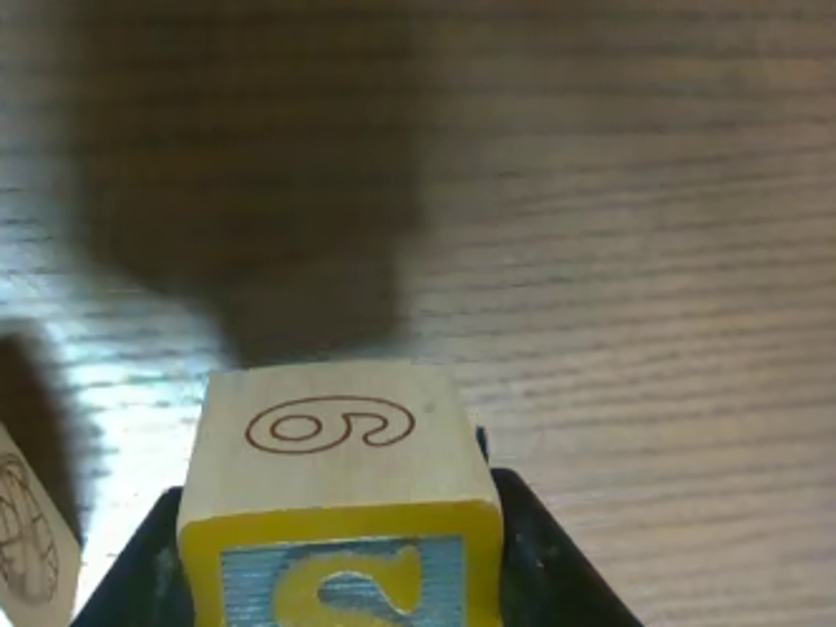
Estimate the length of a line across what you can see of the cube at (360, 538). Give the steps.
Real size ≈ 3.0 cm
Opposite edges: (180, 538), (502, 538)
Size in pixels = 502 − 180 = 322 px
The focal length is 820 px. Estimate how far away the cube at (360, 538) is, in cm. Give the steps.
Depth = focal length × real size / size in pixels = 820 × 3.0 / 322 = 7.6 cm
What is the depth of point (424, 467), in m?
0.082
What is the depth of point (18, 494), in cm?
11.6
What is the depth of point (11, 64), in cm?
11.0
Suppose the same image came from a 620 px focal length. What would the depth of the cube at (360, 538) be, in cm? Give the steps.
Depth = focal length × real size / size in pixels = 620 × 3.0 / 322 = 5.8 cm
